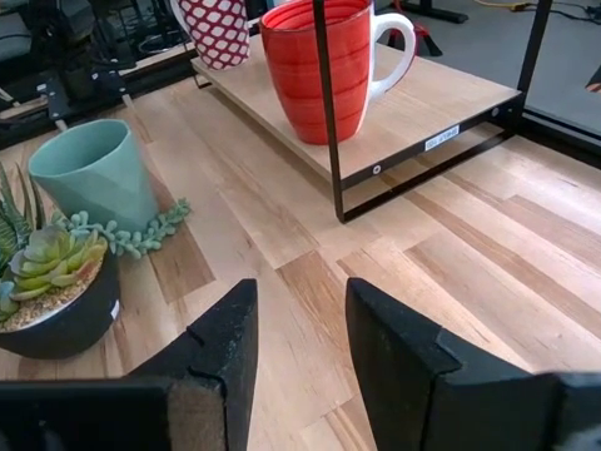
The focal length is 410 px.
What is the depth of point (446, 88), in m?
0.39
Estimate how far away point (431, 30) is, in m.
2.93
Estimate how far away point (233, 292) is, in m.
0.09
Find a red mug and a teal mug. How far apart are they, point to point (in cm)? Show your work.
Red mug: pixel (354, 25), depth ~ 28.6 cm
Teal mug: pixel (88, 171), depth ~ 31.2 cm
Offset in the image plane ~ 22.3 cm
Depth offset = 31.2 - 28.6 = 2.6 cm
Total distance = sqrt(offset in the image plane**2 + depth offset**2) = sqrt(22.3**2 + 2.6**2) = 22.5 cm
